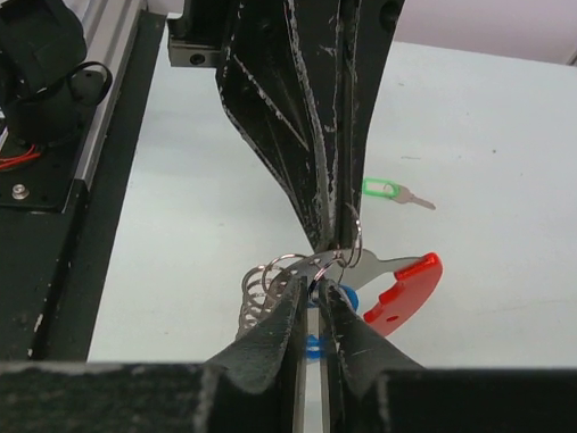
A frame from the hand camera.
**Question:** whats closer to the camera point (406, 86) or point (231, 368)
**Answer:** Point (231, 368).

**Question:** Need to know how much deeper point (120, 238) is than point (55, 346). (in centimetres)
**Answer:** 5.9 centimetres.

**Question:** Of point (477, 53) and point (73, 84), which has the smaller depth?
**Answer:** Point (73, 84).

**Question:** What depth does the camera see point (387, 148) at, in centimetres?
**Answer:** 53.9 centimetres.

